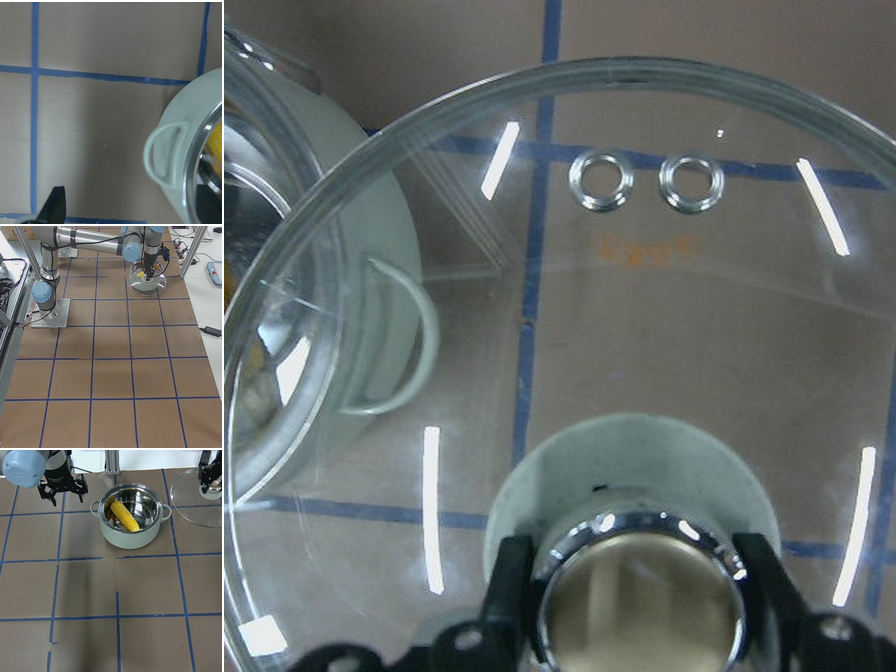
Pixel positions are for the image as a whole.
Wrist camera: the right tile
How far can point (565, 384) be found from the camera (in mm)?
434

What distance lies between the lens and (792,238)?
378 mm

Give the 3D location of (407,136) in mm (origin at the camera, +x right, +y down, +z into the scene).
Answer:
(-44, -58, 192)

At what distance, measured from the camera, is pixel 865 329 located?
410mm

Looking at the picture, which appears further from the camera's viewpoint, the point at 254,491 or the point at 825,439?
the point at 825,439

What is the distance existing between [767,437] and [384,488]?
246 millimetres

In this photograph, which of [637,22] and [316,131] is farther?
[637,22]

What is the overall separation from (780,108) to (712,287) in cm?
23.5

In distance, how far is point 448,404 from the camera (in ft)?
1.264

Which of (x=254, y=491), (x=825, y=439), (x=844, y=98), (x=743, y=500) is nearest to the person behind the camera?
(x=743, y=500)

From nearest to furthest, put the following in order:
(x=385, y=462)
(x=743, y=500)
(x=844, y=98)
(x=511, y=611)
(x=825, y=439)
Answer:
1. (x=511, y=611)
2. (x=743, y=500)
3. (x=385, y=462)
4. (x=844, y=98)
5. (x=825, y=439)

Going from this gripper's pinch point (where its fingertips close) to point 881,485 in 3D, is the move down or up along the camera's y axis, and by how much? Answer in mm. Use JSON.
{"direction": "down", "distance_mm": 42}

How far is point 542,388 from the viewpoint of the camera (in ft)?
1.423

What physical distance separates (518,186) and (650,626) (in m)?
0.274

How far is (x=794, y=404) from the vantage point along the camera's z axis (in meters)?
0.429

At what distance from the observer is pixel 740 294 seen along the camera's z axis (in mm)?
417

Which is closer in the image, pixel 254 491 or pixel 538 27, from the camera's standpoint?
pixel 254 491

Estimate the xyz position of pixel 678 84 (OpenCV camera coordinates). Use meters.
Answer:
(0.034, -0.072, 0.186)

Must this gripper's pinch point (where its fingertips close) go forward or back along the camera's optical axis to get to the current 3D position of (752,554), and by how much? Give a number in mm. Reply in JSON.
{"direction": "back", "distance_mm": 19}

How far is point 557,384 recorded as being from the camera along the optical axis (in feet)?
1.424

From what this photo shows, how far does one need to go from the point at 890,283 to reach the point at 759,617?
0.303 m

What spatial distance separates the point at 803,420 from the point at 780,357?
4.5 centimetres

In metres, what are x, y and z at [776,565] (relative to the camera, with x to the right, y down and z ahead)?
(0.046, 0.048, 0.136)

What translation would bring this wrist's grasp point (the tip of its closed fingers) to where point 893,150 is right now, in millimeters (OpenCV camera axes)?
(79, -111, 25)

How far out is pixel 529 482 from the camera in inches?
6.22

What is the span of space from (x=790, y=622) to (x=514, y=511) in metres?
0.068

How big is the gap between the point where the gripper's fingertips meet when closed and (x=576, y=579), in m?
0.032
